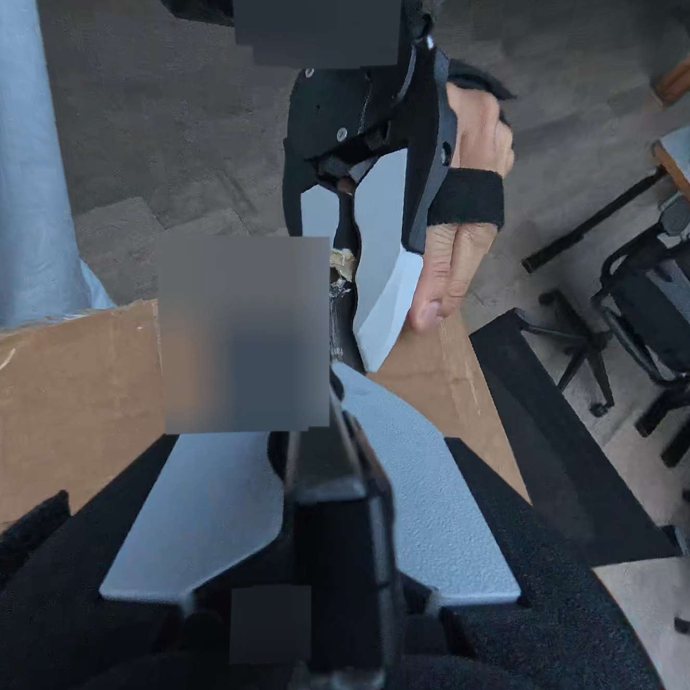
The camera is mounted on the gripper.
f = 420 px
The camera sees the spot at (631,389) at a depth of 93 inches.
The camera sees the spot at (52,13) at a depth of 71 inches.
The camera sees the spot at (4,269) at a depth of 12 inches.
The camera sees the spot at (608,246) at a depth of 109 inches.
The camera sees the spot at (43,430) at a depth of 7 inches.
The camera sees the spot at (16,239) at a depth of 12 inches.
